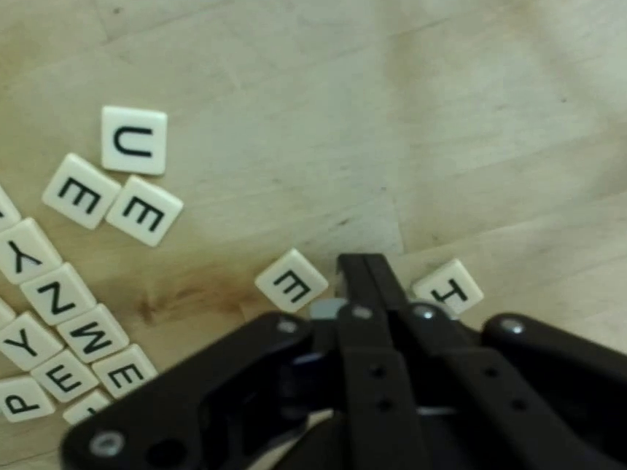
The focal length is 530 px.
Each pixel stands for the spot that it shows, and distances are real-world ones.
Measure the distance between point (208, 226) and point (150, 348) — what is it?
0.055 meters

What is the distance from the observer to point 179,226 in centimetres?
17.2

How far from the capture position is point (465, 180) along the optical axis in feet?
0.582

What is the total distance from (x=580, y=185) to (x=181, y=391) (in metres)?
0.148

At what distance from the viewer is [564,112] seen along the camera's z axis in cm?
17.2

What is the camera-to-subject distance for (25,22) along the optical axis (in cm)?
13.9

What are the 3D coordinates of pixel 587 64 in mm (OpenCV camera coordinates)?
(80, -50, 166)

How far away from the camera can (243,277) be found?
0.602ft

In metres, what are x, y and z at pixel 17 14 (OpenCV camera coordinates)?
(-0.080, -0.060, 0.138)

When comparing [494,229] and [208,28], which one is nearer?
[208,28]

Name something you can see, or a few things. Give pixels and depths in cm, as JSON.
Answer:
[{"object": "table", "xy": [259, 52], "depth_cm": 15.1}]

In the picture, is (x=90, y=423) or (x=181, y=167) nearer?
(x=90, y=423)

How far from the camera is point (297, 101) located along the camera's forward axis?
0.522 feet

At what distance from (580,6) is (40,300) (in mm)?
188

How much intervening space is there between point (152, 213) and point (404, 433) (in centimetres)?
11.1

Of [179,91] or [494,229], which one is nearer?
[179,91]

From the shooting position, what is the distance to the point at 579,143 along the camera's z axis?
0.580 ft

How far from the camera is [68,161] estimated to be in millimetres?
154
